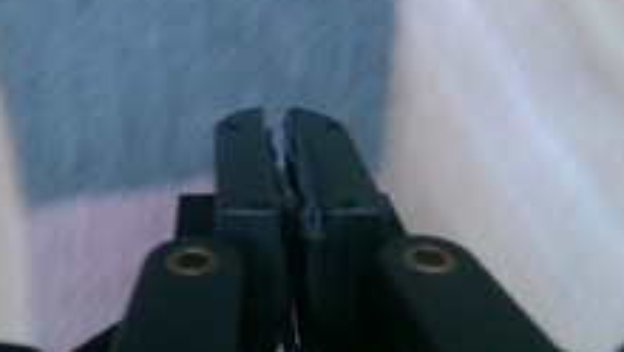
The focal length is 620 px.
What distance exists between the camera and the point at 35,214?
15.1 centimetres

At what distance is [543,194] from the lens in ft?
0.525

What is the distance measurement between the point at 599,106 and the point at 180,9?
0.108 metres

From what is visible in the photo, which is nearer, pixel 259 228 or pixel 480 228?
pixel 259 228

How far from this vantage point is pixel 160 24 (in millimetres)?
156

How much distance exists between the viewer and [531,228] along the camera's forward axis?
15.9 cm

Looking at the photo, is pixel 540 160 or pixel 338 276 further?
pixel 540 160

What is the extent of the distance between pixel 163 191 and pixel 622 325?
0.372 ft

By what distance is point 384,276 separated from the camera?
7.1 cm

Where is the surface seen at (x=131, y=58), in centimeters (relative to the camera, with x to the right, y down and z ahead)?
(-4.7, -3.1, 15.5)

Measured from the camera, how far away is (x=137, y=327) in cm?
5.8

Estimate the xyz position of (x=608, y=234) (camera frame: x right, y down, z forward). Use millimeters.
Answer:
(70, 13, 160)

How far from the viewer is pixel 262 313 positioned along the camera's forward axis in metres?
0.078

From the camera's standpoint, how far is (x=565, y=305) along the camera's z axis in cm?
15.9

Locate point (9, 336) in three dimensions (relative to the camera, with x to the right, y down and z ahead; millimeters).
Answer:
(-76, 40, 149)

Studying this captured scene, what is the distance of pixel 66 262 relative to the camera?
0.496 ft

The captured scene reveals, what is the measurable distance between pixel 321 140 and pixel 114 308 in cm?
8.5

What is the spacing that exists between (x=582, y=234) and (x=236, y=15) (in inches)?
3.94

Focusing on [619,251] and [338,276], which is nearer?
[338,276]

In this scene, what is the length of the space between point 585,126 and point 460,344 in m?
0.118

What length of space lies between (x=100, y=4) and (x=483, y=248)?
0.115 metres
